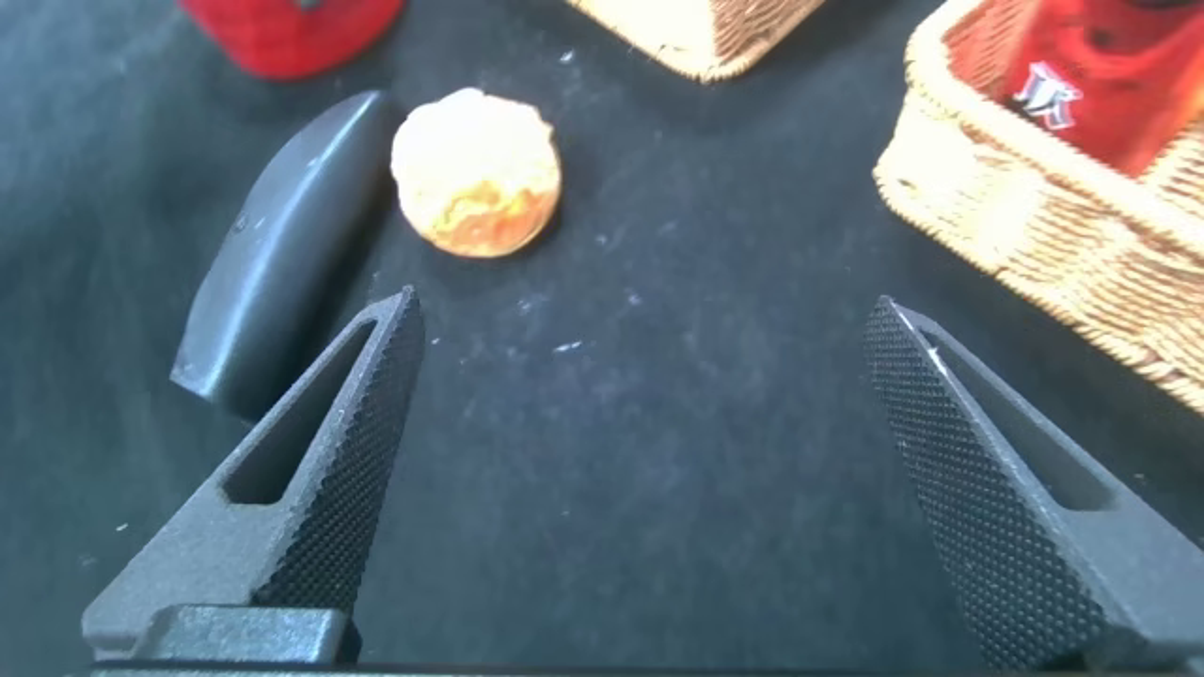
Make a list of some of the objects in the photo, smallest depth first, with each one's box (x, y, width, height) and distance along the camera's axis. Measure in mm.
1. red package: [1001, 0, 203, 175]; 179 mm
2. wicker basket: [875, 0, 329, 414]; 190 mm
3. round yellow pastry: [391, 88, 170, 170]; 263 mm
4. black curved plastic object: [171, 92, 230, 327]; 274 mm

